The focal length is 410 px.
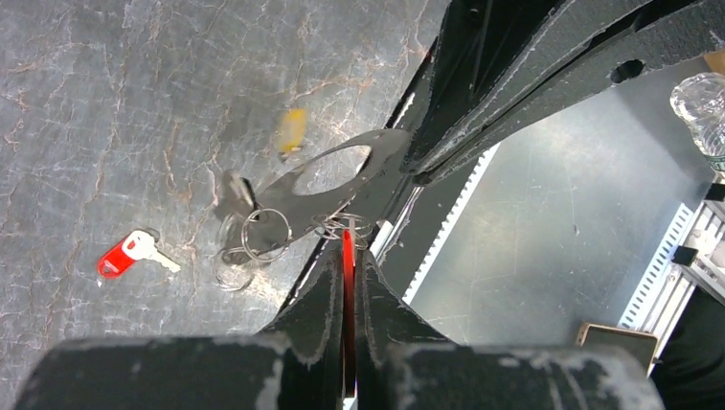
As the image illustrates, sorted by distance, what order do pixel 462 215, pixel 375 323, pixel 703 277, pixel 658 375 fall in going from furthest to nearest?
pixel 658 375 → pixel 703 277 → pixel 462 215 → pixel 375 323

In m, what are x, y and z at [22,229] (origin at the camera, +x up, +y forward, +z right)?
(-0.020, 0.334, -0.281)

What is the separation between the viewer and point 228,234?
1.297 ft

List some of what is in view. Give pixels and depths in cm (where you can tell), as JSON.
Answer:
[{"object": "dark grey keyring strap", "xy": [298, 206]}, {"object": "blurred yellow-headed key", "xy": [291, 129], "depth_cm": 40.3}]

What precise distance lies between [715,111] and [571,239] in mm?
265

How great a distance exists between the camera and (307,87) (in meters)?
0.403

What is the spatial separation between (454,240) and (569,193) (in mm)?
181

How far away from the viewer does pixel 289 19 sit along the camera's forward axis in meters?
0.387

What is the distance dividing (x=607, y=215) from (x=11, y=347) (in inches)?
27.03

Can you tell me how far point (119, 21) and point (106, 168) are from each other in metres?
0.123

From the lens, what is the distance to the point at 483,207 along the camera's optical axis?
496 millimetres

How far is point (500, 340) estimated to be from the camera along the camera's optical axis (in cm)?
53.5

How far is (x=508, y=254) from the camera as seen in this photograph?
520mm

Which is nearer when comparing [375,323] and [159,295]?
[375,323]

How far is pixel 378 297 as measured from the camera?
3.81 inches

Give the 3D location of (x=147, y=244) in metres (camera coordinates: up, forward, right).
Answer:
(-0.036, 0.369, -0.194)

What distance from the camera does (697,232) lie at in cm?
64.6

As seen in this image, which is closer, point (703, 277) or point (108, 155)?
point (108, 155)
